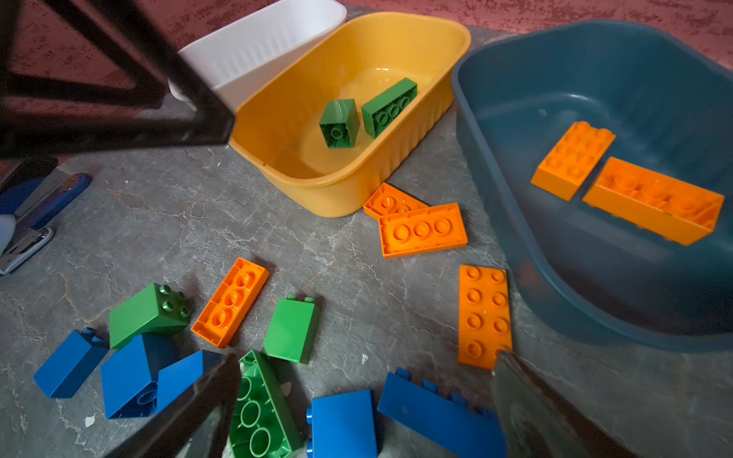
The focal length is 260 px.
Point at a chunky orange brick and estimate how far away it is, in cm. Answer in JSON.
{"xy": [563, 170], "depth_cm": 20.4}
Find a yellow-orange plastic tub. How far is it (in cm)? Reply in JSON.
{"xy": [383, 48], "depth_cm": 33.6}
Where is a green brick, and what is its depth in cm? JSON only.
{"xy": [154, 312], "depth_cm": 19.9}
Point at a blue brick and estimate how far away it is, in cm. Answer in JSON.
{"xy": [133, 366], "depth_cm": 18.1}
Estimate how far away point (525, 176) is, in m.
0.231
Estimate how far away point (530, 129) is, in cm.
25.7
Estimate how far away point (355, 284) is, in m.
0.214
